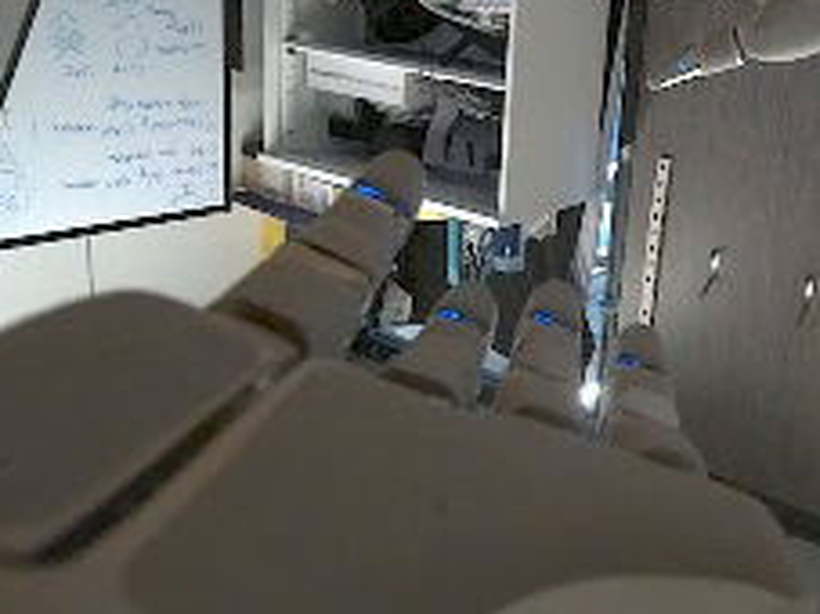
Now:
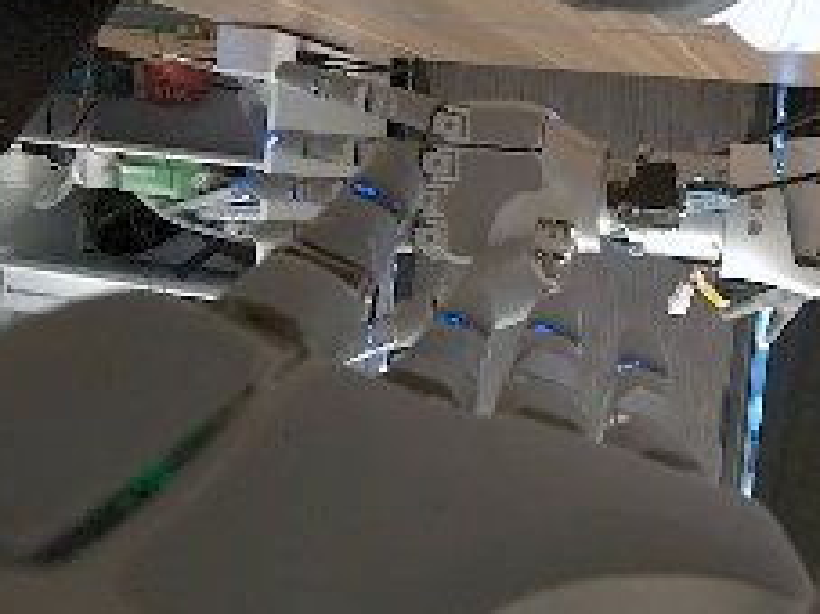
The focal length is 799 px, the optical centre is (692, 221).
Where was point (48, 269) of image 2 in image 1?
[340, 53]
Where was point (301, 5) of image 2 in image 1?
out of view
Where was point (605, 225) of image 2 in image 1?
out of view
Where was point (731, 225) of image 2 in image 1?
out of view
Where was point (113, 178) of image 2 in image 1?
out of view
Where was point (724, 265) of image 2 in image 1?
out of view
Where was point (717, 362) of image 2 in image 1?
out of view
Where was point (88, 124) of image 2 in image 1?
out of view
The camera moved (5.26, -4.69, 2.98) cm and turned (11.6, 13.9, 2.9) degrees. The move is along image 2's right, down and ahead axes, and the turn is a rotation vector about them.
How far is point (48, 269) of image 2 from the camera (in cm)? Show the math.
Same point in image 1: (340, 53)
Lens distortion: small, but non-square pixels can throw off triangulation
Depth by eye ≈ 190.4 cm
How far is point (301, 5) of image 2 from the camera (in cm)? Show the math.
Same point in image 1: out of view, so can't triangulate
Depth by eye ≈ 70.3 cm
